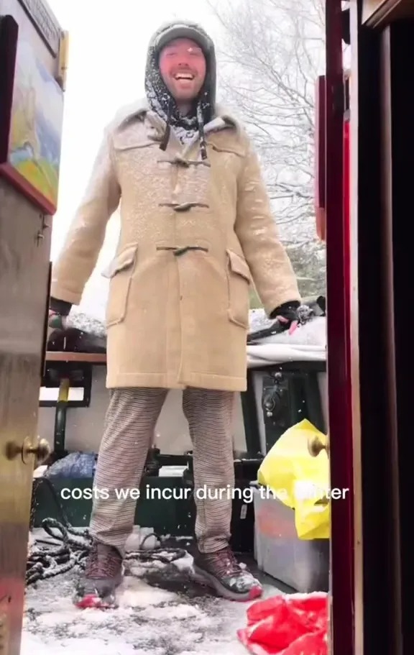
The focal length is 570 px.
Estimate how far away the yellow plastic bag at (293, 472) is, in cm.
112.1
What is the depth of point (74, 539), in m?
1.222
